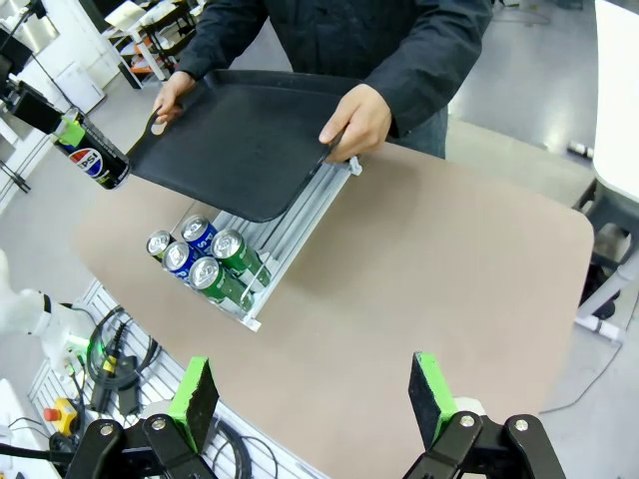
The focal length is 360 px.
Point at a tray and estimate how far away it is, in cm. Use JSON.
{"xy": [243, 152], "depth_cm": 52.1}
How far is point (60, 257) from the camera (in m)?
2.238
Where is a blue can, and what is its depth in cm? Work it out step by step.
Pixel: (198, 232)
Edges: (192, 246), (208, 222)
Span in pixels = √((208 - 192)² + (246 - 222)²) = 29 px
Actual span ≈ 4.6 cm
Distance from the camera = focal length · actual span / span in pixels = 360 · 4.6 / 29 = 57.1 cm
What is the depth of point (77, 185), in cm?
263.4
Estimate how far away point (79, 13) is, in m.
2.714
